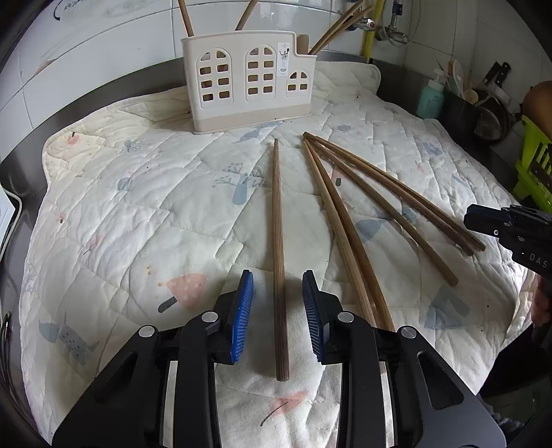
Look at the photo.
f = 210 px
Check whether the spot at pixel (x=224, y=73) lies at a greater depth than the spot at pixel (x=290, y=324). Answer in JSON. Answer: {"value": true}
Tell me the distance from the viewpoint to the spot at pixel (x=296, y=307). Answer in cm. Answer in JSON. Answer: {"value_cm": 12.1}
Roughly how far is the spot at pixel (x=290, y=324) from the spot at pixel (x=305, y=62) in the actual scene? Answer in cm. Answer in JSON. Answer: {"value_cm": 32.5}
